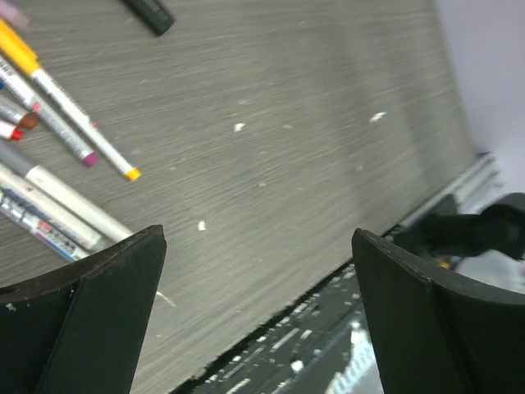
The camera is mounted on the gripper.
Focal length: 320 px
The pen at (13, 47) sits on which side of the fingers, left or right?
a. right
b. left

b

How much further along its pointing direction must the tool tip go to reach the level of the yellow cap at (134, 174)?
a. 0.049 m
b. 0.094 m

b

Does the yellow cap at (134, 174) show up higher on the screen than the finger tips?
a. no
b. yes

b

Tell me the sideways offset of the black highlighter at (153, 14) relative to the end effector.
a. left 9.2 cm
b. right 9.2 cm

a

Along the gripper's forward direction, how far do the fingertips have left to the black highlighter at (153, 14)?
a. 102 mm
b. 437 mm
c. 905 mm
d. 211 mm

d

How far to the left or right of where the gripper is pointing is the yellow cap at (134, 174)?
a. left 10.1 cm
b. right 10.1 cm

a

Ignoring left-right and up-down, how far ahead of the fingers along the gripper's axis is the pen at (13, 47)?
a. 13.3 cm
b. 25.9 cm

a

